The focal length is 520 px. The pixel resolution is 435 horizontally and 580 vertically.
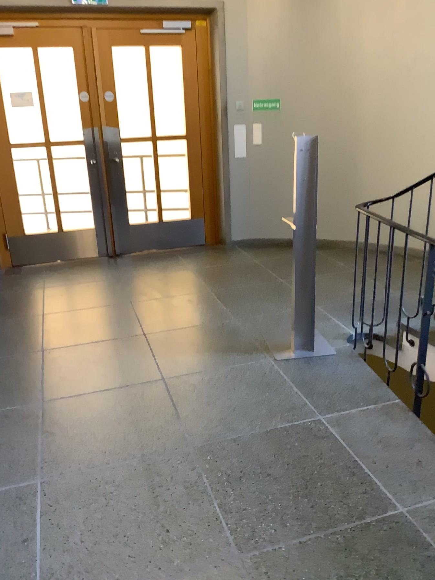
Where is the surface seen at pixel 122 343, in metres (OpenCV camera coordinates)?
(-0.65, 0.37, 3.56)

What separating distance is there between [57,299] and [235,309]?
5.10 ft

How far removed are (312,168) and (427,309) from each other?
1.09m

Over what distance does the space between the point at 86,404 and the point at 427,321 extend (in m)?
1.83

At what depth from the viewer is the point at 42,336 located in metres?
3.73

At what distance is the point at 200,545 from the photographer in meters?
1.93

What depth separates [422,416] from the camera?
2590 mm

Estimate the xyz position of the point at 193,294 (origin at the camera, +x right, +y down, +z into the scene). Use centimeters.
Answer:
(-20, 4, 438)

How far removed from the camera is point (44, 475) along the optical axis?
2312 millimetres

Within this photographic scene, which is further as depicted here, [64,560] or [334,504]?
[334,504]

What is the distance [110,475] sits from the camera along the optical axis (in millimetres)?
2300

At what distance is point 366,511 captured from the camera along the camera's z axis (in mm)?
2052

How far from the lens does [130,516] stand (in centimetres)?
208

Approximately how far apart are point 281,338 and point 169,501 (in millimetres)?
1631

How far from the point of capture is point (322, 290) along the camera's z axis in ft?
14.1

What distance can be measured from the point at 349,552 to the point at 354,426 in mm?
780

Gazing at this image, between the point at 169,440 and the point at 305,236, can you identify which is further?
the point at 305,236

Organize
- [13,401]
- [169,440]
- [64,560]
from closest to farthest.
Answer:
[64,560]
[169,440]
[13,401]

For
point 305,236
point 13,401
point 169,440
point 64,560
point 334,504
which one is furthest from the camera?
point 305,236

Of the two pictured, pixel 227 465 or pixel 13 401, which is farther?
pixel 13 401

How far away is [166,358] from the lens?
3.34 meters

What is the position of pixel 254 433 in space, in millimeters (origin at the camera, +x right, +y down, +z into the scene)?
(182, 707, 2563)

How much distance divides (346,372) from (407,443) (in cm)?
71
